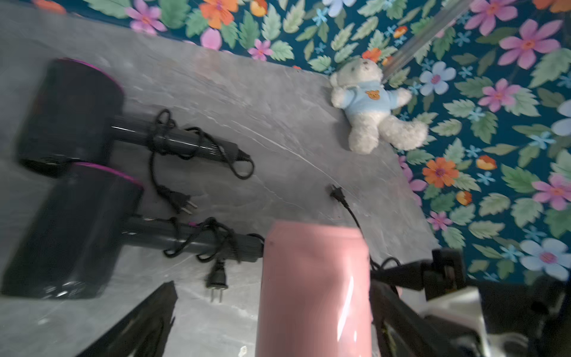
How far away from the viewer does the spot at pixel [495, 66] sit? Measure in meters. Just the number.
0.517
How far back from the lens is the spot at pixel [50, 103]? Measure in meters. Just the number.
0.205
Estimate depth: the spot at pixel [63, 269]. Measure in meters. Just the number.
0.170
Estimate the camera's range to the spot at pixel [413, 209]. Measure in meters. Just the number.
0.591
